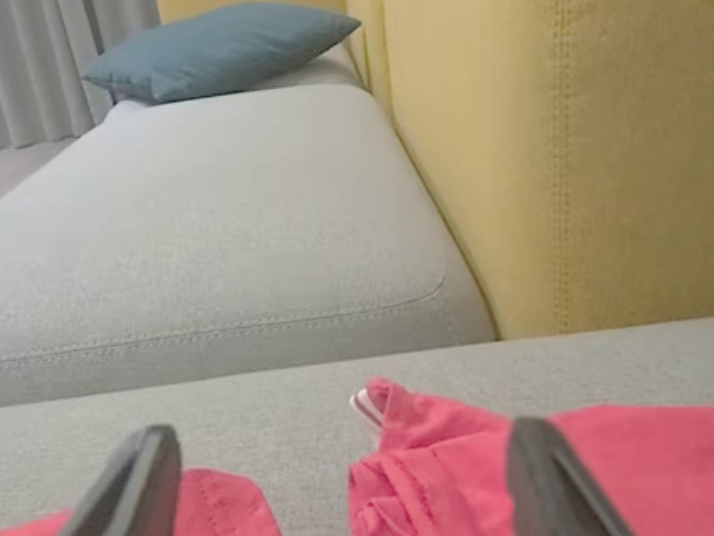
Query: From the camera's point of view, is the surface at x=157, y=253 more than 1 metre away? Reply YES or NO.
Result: NO.
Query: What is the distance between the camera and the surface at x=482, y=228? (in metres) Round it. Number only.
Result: 0.69
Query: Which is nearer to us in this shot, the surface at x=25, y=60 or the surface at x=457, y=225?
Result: surface at x=457, y=225
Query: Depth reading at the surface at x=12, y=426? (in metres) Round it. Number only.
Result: 0.41
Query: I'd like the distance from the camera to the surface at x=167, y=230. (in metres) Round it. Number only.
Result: 0.73
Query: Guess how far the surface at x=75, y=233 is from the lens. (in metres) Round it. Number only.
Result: 0.76
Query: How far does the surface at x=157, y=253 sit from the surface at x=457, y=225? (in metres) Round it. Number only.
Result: 0.29
